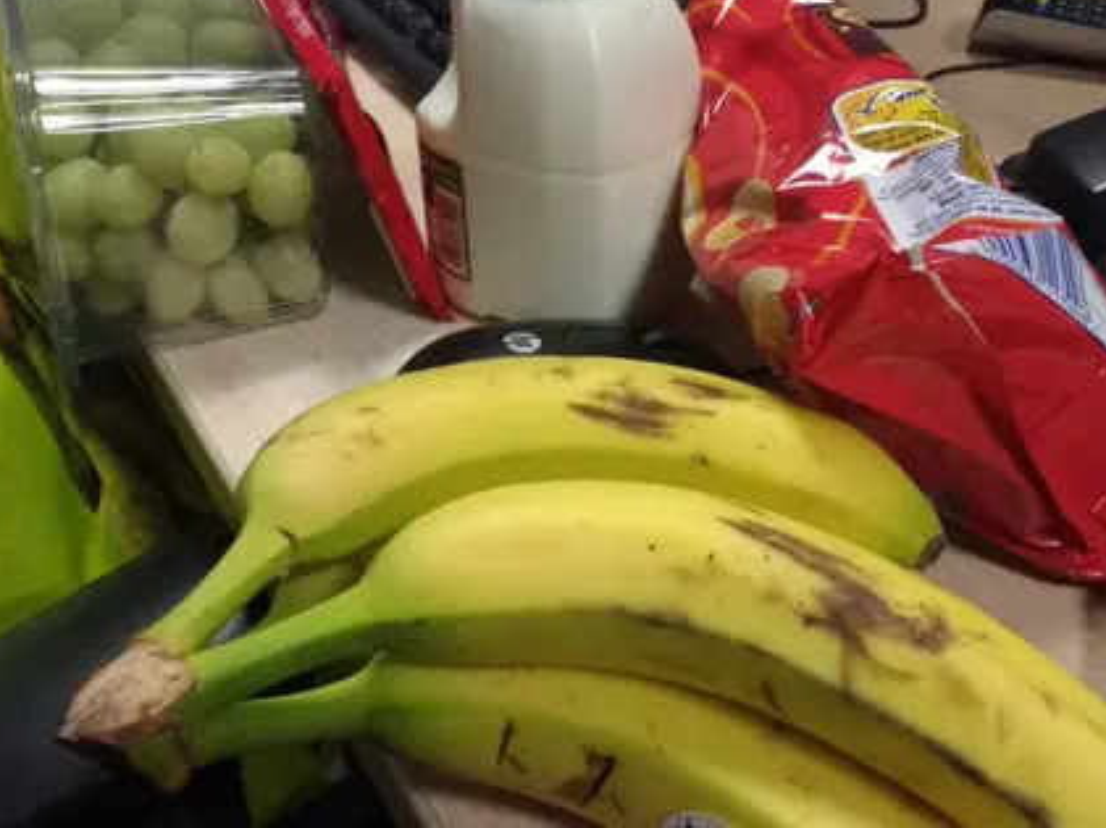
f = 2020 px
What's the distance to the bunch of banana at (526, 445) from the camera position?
492 mm

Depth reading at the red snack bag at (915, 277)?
494 mm

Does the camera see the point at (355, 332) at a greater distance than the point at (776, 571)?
Yes

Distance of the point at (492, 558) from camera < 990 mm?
Yes

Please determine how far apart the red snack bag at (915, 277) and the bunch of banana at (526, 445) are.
103 mm

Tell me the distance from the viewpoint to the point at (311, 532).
467 mm

